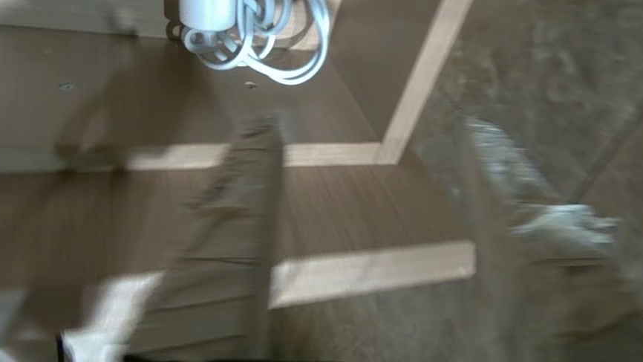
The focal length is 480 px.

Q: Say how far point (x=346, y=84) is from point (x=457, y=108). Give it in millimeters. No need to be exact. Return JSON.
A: {"answer_mm": 111}
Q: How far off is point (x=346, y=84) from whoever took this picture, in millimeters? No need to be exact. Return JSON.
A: {"answer_mm": 365}
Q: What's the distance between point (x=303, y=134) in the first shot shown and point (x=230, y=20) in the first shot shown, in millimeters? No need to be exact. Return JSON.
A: {"answer_mm": 84}
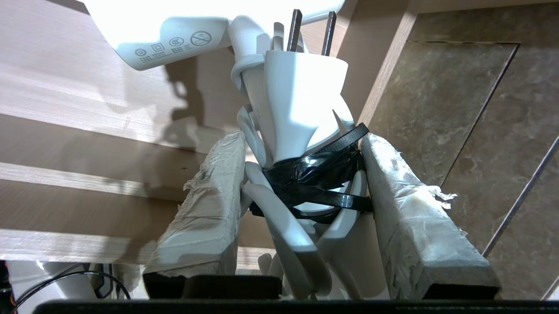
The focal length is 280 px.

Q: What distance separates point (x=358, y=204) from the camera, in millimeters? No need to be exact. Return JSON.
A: {"answer_mm": 112}
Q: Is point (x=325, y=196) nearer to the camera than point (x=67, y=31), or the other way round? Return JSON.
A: {"answer": "point (x=325, y=196)"}
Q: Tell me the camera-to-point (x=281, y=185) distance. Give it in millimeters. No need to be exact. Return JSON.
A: {"answer_mm": 114}
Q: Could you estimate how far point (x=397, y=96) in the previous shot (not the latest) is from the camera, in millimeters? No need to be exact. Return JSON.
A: {"answer_mm": 312}
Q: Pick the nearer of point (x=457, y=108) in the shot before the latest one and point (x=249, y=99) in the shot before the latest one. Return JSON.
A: {"answer": "point (x=249, y=99) in the shot before the latest one"}
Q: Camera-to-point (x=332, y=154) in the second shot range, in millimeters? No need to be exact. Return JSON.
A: {"answer_mm": 117}
